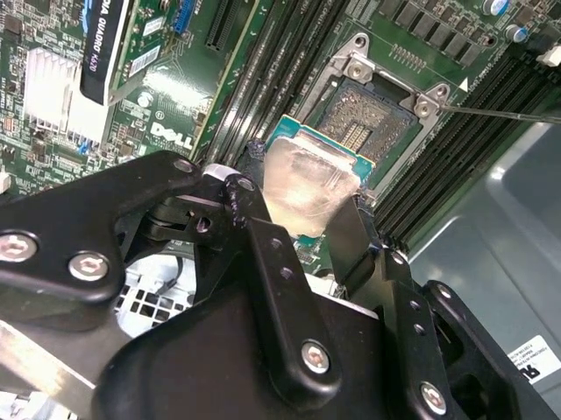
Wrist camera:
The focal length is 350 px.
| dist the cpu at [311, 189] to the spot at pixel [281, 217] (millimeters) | 19 |
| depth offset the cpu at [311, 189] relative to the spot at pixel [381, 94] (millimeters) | -49 |
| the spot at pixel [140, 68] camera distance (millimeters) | 144 |
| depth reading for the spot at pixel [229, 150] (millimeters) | 215 |
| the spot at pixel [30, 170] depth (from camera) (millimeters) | 228 |
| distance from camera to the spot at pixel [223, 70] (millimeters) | 191 |
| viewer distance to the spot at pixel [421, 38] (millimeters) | 179 |
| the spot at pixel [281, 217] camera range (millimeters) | 153 |
